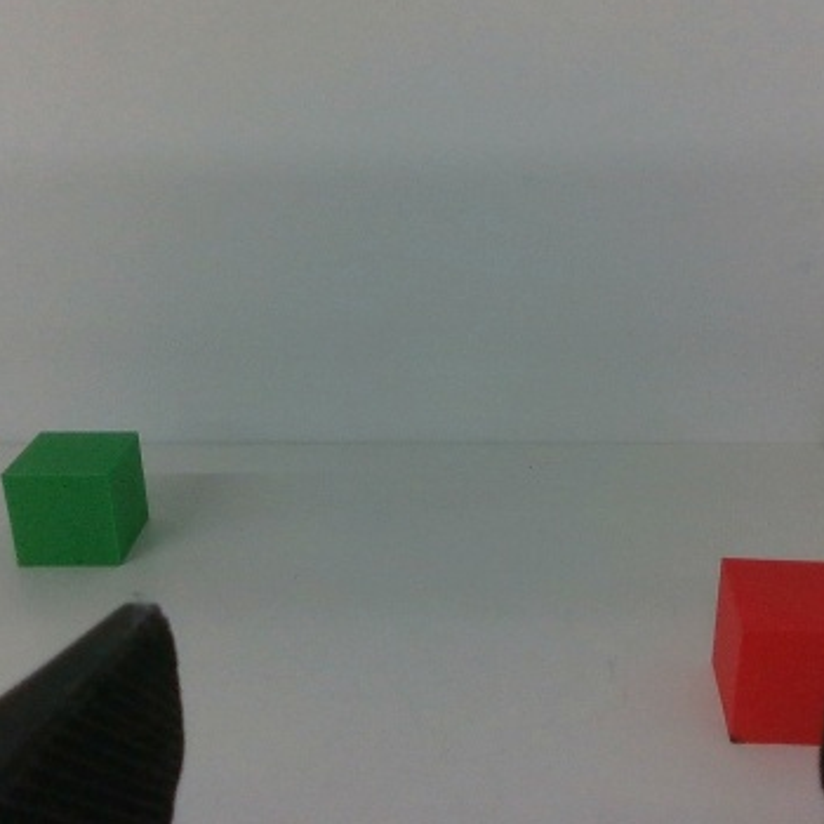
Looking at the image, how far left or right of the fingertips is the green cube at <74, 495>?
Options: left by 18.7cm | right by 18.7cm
left by 18.7cm

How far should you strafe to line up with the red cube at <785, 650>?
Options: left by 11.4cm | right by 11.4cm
right by 11.4cm

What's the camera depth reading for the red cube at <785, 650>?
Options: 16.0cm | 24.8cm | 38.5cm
38.5cm

